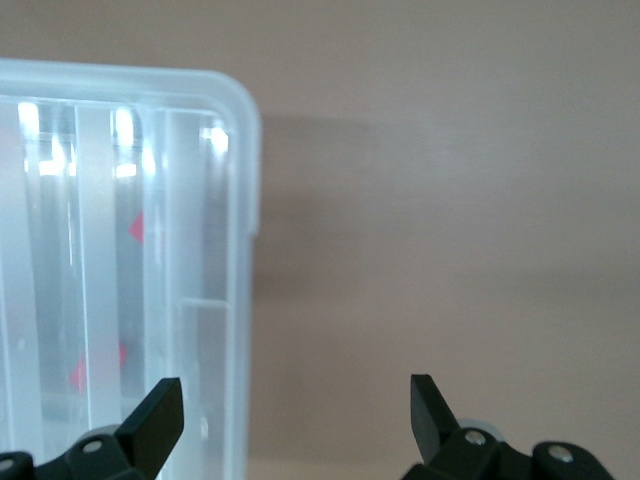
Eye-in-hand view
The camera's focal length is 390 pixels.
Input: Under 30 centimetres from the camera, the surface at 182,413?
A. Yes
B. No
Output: A
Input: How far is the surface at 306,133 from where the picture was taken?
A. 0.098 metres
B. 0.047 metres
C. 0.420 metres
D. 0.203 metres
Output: C
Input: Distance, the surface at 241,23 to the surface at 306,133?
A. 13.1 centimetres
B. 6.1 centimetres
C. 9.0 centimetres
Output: A
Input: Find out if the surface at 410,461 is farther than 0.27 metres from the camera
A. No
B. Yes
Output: B
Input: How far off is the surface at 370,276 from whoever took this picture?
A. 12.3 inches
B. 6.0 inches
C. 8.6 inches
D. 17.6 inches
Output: D
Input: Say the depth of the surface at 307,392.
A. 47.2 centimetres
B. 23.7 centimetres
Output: A
